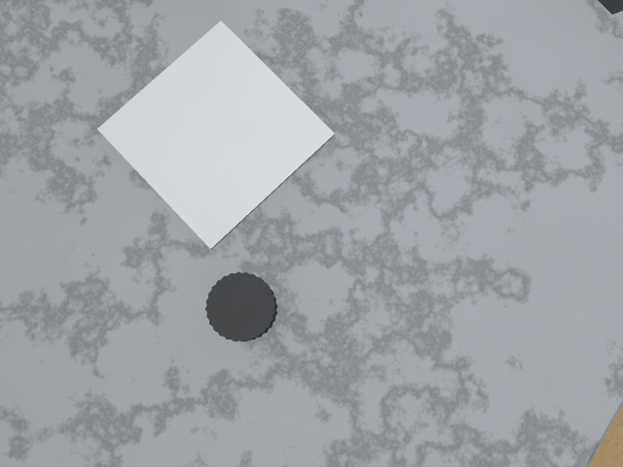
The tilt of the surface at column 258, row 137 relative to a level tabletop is 0°.
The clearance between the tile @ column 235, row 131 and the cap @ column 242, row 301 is 16 mm.
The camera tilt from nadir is 9°.
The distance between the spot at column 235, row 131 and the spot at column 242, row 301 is 80 mm.
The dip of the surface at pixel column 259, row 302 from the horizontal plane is 0°.
